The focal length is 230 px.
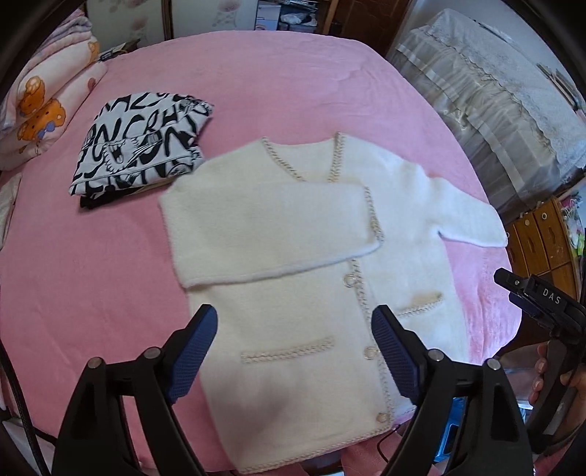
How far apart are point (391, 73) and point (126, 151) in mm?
1143

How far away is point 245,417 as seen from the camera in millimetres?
277

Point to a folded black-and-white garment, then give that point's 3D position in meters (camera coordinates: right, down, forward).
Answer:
(136,150), at (-0.314, -0.197, 0.343)

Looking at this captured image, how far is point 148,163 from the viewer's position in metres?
0.352

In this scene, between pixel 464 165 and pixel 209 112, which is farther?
pixel 464 165

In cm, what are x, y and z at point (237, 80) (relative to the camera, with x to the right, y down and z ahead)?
(-17.9, -55.5, 57.6)

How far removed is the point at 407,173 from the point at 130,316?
676mm

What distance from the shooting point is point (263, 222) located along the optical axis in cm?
39.1

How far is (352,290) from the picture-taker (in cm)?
37.6

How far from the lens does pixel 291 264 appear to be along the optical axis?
374 millimetres

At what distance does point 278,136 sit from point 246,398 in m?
0.537

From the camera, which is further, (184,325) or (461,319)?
(461,319)

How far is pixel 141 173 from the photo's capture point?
0.350 meters

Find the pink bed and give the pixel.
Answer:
(92,275)

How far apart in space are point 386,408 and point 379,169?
0.513 meters

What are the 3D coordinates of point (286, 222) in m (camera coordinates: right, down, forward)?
(-0.008, -0.045, 0.398)

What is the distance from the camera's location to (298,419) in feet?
0.951

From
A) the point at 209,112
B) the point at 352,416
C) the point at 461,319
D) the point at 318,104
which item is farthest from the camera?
the point at 318,104

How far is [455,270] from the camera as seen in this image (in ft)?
1.437
